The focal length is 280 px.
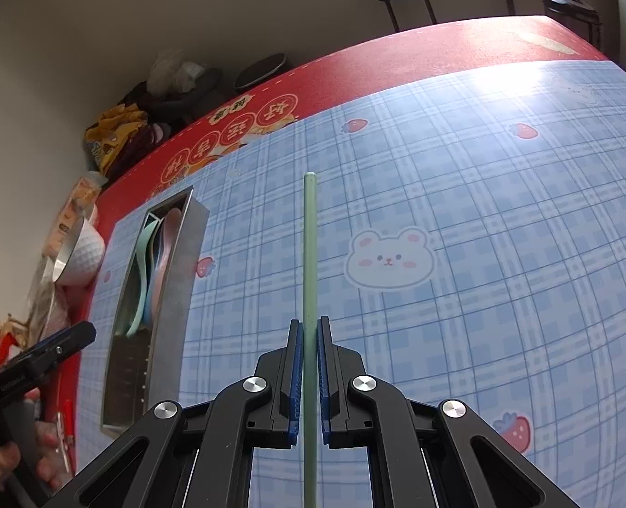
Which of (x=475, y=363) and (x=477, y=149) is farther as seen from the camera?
(x=477, y=149)

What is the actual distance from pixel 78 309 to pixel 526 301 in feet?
2.182

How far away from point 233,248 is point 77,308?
1.424 feet

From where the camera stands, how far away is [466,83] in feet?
0.825

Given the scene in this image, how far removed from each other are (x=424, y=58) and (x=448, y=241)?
0.990 feet

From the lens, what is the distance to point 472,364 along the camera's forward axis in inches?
5.59

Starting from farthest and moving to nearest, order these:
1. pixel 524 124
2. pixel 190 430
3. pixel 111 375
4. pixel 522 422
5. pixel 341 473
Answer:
1. pixel 111 375
2. pixel 524 124
3. pixel 341 473
4. pixel 522 422
5. pixel 190 430

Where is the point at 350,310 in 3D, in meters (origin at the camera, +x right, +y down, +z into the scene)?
(0.026, 0.039, 0.195)

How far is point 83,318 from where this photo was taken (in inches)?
15.21

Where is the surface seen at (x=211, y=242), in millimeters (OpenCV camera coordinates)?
(-111, -13, 299)

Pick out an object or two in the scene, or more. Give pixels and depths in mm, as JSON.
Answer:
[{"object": "steel tray", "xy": [175, 288], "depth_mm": 251}, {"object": "white bowl", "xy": [83, 251], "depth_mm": 390}]

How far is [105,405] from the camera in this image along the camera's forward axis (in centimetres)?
20.6

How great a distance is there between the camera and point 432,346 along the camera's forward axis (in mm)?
159

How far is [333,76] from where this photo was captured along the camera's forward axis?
37.2cm

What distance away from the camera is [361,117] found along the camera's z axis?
0.961ft

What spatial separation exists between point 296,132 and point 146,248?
0.761 ft

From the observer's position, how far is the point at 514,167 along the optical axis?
185mm

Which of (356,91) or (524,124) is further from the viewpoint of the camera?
(356,91)
